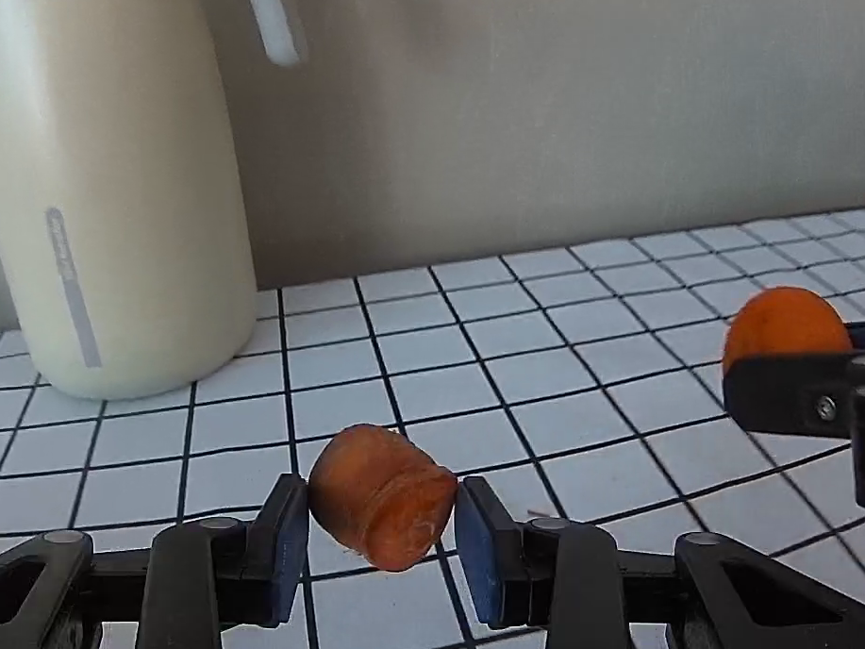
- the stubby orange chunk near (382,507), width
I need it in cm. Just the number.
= 3.2
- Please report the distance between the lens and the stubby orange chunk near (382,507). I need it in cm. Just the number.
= 14.0
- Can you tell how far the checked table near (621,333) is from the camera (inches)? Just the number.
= 14.2
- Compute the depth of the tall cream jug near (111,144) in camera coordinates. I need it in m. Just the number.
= 0.289
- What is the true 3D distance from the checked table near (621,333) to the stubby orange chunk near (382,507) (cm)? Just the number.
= 25.6
